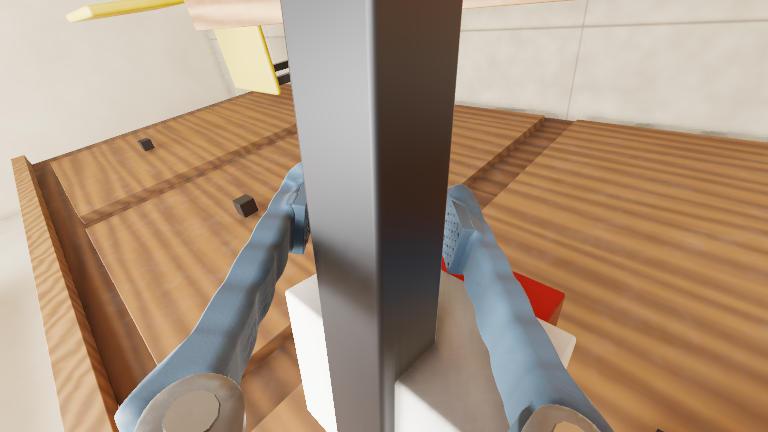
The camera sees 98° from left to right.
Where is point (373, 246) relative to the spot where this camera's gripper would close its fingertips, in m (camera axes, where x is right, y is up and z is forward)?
(-0.001, -0.016, -0.084)

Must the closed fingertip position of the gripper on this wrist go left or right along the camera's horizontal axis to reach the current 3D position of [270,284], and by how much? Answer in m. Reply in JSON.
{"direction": "left", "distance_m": 0.036}

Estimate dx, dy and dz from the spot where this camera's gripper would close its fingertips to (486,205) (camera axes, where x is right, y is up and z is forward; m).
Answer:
(0.249, 0.018, 0.628)

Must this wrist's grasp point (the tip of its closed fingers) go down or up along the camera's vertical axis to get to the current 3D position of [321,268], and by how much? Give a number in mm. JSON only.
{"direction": "down", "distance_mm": 26}

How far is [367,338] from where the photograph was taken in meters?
0.113

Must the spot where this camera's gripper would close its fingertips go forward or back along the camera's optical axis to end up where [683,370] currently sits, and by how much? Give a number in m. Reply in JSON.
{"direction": "forward", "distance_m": 0.238}

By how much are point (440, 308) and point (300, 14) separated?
130mm

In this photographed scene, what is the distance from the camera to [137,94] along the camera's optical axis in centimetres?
241.6

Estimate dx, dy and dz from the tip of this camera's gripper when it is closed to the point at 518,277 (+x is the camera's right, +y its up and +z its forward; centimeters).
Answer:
(8.0, -4.3, 1.8)

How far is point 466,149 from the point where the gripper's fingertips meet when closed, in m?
0.878

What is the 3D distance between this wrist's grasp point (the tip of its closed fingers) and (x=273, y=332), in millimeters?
459

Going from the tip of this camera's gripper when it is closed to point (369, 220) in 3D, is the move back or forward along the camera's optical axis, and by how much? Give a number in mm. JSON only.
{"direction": "back", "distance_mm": 87}

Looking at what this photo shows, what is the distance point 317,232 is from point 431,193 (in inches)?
1.57

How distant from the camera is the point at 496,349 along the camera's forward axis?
107 mm

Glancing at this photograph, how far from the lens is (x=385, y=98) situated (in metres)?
0.075

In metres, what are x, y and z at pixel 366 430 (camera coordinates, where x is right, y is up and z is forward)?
(-0.007, -0.091, 0.142)

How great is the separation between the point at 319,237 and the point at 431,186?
0.134 ft

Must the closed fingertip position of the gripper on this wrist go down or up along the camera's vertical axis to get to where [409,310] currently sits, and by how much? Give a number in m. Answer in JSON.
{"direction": "down", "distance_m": 0.040}

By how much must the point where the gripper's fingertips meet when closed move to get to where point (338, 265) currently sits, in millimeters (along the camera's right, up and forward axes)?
(-13, -23, -67)

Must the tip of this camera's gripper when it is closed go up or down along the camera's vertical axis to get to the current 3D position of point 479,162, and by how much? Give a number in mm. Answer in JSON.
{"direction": "up", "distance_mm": 140}
